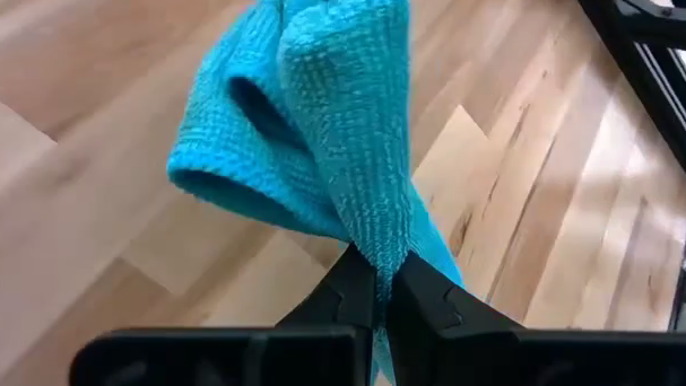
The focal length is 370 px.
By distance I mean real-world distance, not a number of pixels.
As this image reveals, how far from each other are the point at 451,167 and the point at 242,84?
0.165 meters

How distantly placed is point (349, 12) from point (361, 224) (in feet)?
0.153

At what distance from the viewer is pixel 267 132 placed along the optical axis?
0.096m

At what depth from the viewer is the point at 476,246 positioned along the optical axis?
0.231 m

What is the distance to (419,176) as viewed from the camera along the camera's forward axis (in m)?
0.216

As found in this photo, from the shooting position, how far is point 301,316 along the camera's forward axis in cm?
6.1

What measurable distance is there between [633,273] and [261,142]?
14.43 inches

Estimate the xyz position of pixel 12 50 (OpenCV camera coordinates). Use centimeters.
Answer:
(-12.0, -5.2, 13.4)

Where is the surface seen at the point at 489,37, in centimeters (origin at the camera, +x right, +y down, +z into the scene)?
(10.7, -11.3, 26.4)

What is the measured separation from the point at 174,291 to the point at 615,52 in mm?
422

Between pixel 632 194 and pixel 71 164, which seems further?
pixel 632 194

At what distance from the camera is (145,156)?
15.0cm

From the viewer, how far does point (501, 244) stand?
0.792 feet

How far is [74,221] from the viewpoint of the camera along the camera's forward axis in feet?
0.446

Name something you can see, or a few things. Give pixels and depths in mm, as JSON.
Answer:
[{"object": "teal towel", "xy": [313, 121], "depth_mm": 83}]

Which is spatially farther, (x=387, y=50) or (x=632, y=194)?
(x=632, y=194)

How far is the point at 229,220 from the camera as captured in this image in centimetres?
16.2
